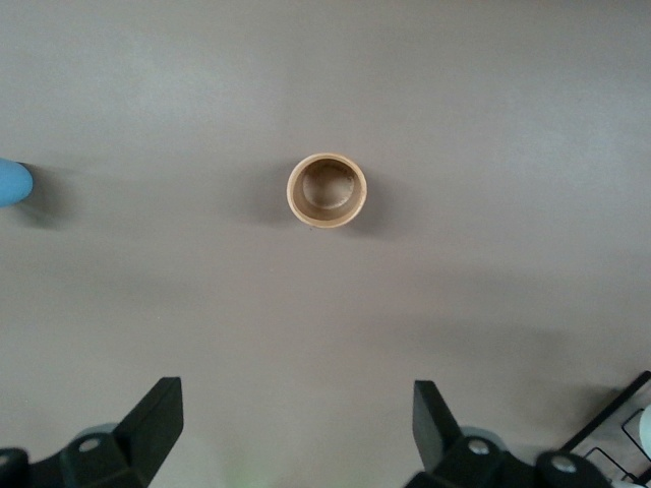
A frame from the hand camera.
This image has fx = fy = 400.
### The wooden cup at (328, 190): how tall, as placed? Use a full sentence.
The wooden cup at (328, 190) stands 11.8 cm high.

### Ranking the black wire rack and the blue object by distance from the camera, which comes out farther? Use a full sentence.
Of the black wire rack and the blue object, the one sitting further away is the black wire rack.

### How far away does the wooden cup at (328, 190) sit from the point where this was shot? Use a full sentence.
From the lens, the wooden cup at (328, 190) is about 52.8 cm away.

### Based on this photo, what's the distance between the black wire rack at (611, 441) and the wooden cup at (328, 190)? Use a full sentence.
The black wire rack at (611, 441) and the wooden cup at (328, 190) sit about 57.5 cm from each other.

